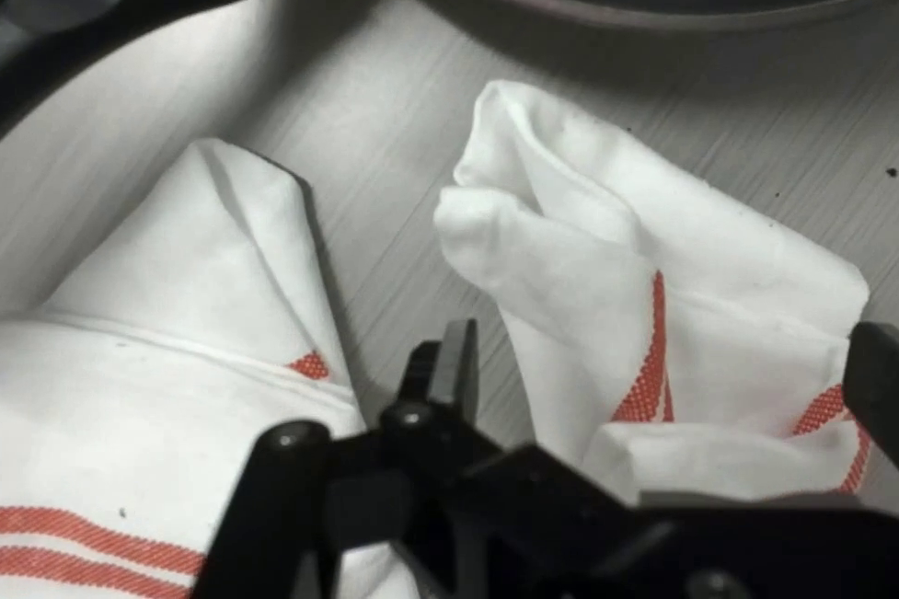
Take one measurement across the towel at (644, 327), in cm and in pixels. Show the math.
Physical size ~ 13.4 cm
Opposite edges: (438, 206), (866, 458)
Size in pixels = sqrt((866 - 438)**2 + (458 - 206)**2) = 497 px
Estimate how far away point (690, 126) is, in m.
0.234
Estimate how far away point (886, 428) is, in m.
0.136
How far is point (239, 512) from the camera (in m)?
0.088
